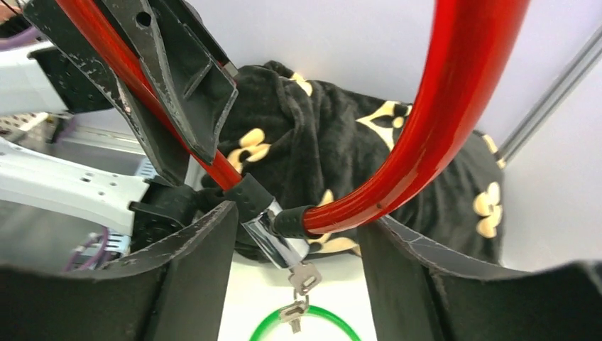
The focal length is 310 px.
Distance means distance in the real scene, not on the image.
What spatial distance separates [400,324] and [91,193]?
384mm

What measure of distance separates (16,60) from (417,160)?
1.089 feet

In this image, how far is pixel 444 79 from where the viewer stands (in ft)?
0.20

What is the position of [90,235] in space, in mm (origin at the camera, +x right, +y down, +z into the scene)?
(-317, 97, 462)

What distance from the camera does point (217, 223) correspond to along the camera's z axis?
114 millimetres

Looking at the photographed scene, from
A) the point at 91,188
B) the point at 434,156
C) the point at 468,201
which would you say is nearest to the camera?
the point at 434,156

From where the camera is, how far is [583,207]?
2.020ft

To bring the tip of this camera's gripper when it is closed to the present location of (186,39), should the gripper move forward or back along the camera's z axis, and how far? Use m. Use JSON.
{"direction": "forward", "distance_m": 0.030}

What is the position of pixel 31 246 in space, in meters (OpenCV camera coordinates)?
(-0.377, 0.105, 0.428)

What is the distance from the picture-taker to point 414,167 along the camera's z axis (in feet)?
0.27

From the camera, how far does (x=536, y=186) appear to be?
0.71 metres

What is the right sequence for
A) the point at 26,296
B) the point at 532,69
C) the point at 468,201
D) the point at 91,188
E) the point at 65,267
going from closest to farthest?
the point at 26,296, the point at 91,188, the point at 65,267, the point at 468,201, the point at 532,69

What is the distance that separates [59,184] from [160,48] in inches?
11.82

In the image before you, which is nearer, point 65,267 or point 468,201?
point 65,267

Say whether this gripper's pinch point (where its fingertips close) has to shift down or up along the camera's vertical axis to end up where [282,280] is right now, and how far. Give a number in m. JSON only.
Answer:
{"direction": "down", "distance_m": 0.165}

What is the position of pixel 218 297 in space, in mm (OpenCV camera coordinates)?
(-31, 48, 116)

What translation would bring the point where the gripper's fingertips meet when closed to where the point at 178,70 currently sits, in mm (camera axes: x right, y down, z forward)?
(-66, -73, 22)

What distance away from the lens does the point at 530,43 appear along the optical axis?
633 millimetres

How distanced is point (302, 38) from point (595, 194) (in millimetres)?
653

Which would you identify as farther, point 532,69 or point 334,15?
point 532,69

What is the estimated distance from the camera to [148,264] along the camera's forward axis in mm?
73

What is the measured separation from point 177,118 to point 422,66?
63.0 centimetres

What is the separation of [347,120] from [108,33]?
413mm

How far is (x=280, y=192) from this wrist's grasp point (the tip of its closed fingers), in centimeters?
32.6

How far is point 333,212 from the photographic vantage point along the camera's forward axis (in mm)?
118

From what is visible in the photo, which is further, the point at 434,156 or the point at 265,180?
the point at 265,180

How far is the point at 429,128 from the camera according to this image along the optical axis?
0.07 m
